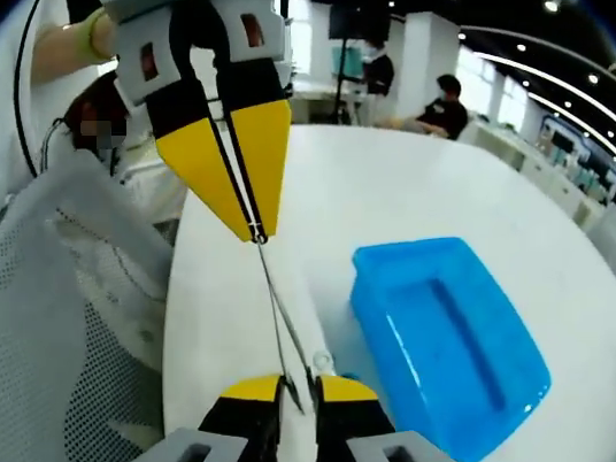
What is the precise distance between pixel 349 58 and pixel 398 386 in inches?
73.84

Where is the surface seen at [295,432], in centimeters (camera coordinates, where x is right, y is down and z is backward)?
(-0.6, 13.0, -11.7)

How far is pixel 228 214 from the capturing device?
7.9 centimetres

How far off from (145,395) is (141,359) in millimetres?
33

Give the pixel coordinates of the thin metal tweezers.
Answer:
(277, 307)

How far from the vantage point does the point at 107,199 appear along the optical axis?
0.572 ft

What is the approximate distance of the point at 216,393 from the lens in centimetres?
13.3

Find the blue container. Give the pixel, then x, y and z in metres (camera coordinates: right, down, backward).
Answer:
(449, 353), at (0.123, 0.100, -0.162)

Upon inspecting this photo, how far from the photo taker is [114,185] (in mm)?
187

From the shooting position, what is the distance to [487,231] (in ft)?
1.072

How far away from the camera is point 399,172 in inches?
17.98

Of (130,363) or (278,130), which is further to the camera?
(130,363)

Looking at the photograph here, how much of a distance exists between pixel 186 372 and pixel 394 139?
0.748 meters

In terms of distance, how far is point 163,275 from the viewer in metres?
0.223

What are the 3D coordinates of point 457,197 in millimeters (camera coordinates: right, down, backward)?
(292, -73, -407)

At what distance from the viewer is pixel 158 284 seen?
210 mm

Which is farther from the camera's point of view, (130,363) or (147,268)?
(147,268)

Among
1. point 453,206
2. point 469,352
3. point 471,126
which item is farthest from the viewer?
point 471,126

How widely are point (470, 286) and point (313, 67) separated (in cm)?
408.9
